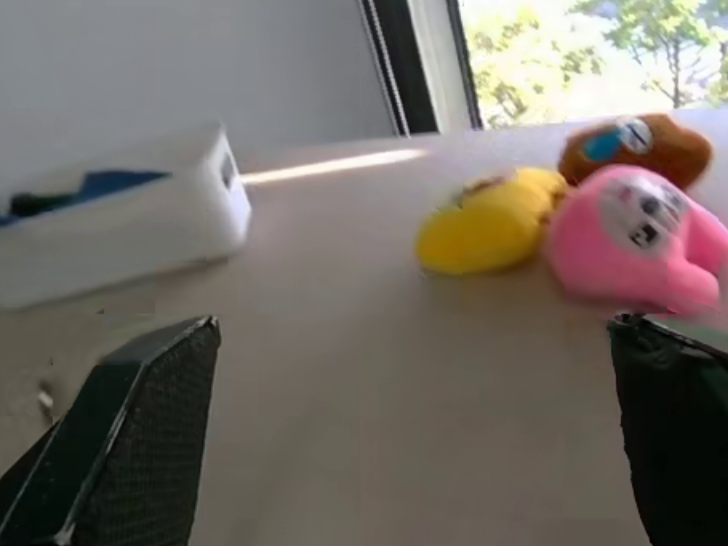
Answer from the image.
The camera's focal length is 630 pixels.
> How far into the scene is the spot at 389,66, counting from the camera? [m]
0.829 meters.
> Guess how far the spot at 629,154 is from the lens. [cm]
37.7 centimeters.
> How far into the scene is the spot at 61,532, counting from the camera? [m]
Roughly 0.054 meters from the viewpoint.
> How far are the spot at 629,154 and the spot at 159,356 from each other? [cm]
About 36.0 centimeters, straight-line.
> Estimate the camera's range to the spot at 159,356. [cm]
Somewhere near 7.8 centimeters.
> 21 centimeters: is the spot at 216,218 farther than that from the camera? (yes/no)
Yes.
